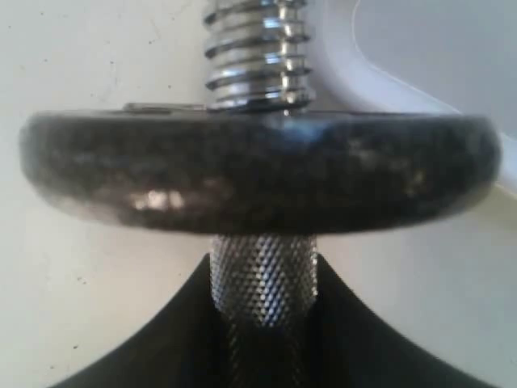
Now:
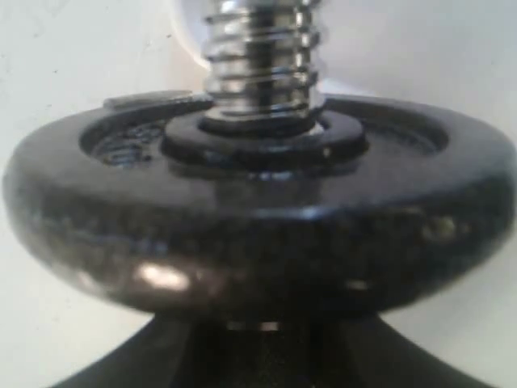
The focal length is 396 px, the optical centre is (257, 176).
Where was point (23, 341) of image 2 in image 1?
hidden
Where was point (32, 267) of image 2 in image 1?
[132, 286]
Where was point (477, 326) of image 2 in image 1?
out of view
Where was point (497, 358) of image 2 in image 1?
out of view
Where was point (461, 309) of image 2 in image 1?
out of view
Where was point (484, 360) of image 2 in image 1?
out of view
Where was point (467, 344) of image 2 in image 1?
out of view
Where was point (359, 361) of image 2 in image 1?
on the gripper
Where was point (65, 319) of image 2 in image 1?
hidden
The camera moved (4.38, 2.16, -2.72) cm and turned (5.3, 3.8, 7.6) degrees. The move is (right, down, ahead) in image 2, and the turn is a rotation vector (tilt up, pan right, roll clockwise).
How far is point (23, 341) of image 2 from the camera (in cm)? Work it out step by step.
Match in image 1: hidden, so can't triangulate
Depth: about 16.2 cm
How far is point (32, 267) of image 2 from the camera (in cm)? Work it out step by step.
Match in image 1: (132, 286)
Lens distortion: small
With the camera's turn undone = (132, 286) rotated by (-5.3, -3.8, -7.6) degrees = (117, 348)
Parallax in x = 117 - 32 = 85 px
Pixels from centre = 117 - 257 = -140 px
Depth = (focal length * move right - pixels from centre * move ahead) / parallax = (396 * 4.38 - (-140) * (-2.72)) / 85 = (1734.48 - 380.8) / 85 = 1353.68 / 85 = 15.9 cm
